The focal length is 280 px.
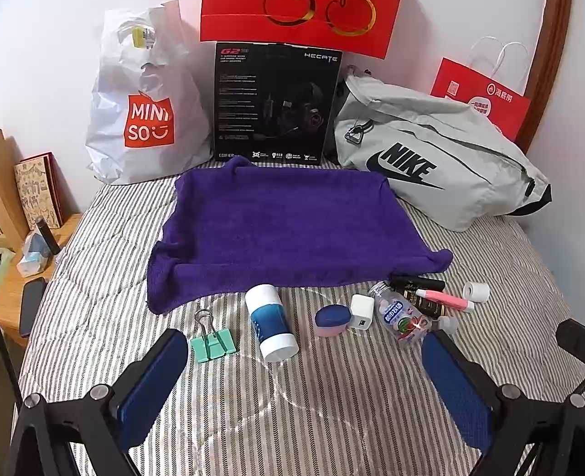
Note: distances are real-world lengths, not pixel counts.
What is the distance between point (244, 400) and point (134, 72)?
0.42m

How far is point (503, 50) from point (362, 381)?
77.3 cm

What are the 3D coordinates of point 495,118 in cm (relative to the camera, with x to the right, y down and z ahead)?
(44.7, -27.5, 46.2)

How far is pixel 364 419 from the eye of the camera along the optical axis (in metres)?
0.22

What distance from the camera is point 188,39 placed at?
1.173ft

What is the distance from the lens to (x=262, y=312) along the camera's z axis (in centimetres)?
26.7

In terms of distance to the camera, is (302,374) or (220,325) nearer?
(302,374)

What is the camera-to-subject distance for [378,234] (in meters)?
0.41

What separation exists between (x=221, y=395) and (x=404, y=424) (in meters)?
0.18

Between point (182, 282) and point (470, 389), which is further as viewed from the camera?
point (182, 282)

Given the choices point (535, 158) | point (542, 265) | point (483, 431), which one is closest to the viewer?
point (483, 431)

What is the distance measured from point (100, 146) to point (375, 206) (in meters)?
0.49

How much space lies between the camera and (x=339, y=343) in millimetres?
282

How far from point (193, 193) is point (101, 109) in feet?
0.75

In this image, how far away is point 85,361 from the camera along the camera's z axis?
0.736 ft

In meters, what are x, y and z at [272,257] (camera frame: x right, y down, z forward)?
(-0.025, 0.024, 0.356)

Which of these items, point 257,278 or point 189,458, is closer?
point 189,458

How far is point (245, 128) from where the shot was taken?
18.91 inches

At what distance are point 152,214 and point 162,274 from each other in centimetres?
16.9

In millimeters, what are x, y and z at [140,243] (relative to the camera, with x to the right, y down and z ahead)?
(-217, 5, 357)

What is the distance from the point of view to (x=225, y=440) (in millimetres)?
197

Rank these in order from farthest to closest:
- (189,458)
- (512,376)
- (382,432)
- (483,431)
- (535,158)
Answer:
(535,158), (512,376), (382,432), (189,458), (483,431)

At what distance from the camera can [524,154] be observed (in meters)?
0.57
